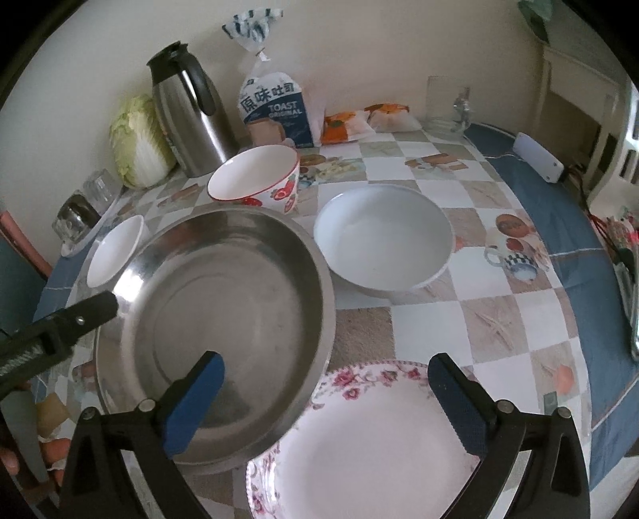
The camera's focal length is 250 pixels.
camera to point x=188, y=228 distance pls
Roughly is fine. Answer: Approx. 9 inches.
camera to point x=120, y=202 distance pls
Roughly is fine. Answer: Approx. 17 inches.
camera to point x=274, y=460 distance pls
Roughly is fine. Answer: Approx. 6 inches.
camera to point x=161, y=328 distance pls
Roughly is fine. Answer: Approx. 8 inches.
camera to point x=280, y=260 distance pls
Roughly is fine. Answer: Approx. 8 inches.
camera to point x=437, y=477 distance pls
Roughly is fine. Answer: Approx. 5 inches.
